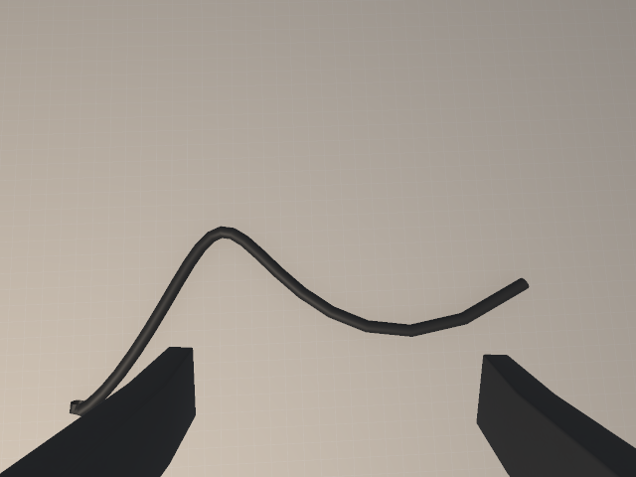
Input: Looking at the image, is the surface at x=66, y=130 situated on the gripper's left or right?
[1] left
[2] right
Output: [1]
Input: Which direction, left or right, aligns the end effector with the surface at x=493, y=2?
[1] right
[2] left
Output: [1]
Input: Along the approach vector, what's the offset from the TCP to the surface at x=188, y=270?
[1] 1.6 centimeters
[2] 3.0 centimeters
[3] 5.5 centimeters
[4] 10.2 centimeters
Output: [4]
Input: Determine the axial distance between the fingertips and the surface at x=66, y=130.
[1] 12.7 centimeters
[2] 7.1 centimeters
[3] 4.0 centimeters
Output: [1]
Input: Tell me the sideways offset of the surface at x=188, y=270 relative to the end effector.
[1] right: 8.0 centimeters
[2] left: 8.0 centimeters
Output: [2]
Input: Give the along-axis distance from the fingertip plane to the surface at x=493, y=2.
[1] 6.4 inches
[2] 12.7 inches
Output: [1]
